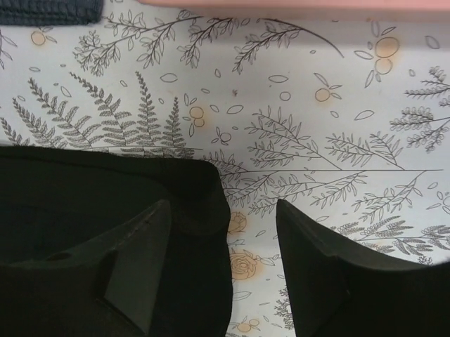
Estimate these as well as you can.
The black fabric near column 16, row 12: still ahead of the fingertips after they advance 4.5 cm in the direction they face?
yes
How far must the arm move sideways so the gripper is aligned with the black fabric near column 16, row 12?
left by 11.6 cm
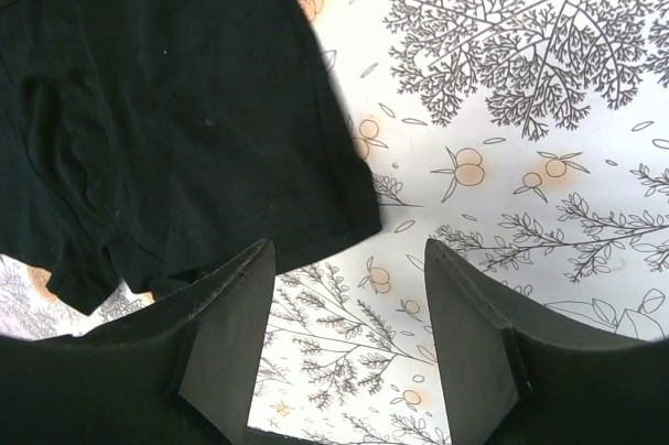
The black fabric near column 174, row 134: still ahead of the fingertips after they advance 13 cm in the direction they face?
no
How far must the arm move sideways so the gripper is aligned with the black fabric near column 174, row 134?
left by 9.0 cm
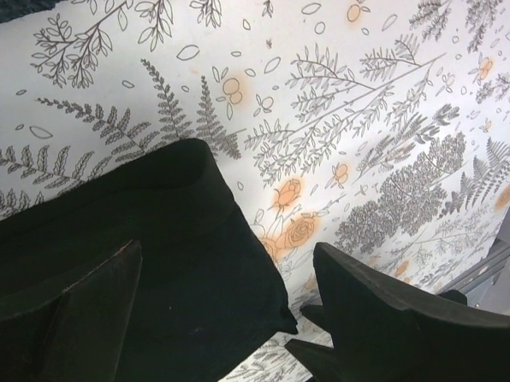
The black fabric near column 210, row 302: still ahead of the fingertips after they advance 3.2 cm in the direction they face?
no
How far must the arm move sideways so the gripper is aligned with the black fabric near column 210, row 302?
left by 1.1 cm
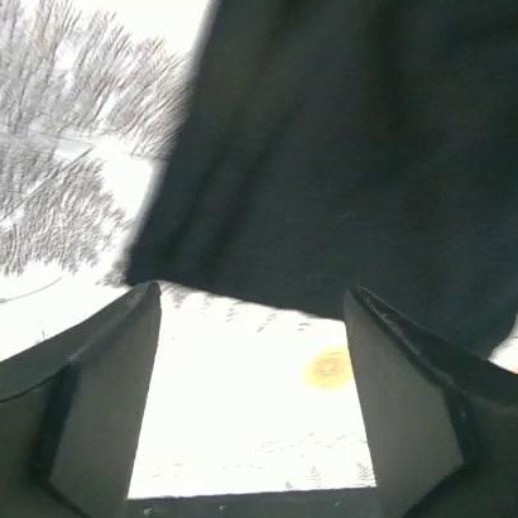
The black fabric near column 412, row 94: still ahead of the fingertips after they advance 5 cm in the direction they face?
yes
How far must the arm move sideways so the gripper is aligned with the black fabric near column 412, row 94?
right by 5.9 cm
